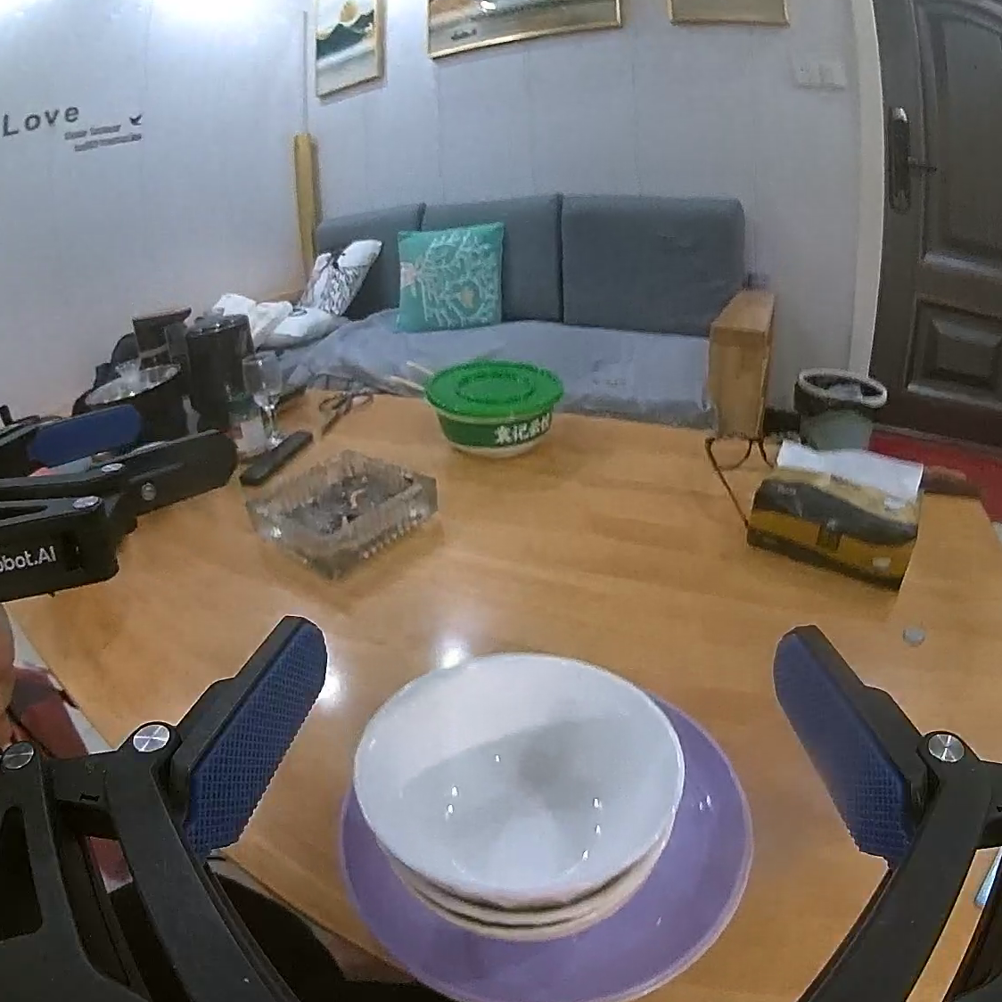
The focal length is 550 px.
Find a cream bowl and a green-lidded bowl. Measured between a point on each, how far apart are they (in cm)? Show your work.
Cream bowl: at (549, 735), depth ≈ 19.4 cm
Green-lidded bowl: at (495, 408), depth ≈ 62.6 cm
Offset across the image ≈ 18.4 cm
Depth offset = 62.6 - 19.4 = 43.2 cm
Straight-line distance = √(offset across the image² + depth offset²) = √(18.4² + 43.2²) = 47.0 cm
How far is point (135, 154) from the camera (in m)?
1.313
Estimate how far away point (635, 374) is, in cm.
133.4
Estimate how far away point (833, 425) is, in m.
1.337
